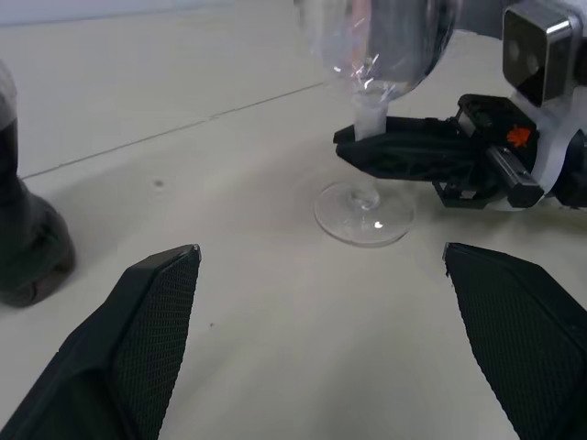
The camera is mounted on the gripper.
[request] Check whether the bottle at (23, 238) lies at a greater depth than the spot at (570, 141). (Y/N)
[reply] N
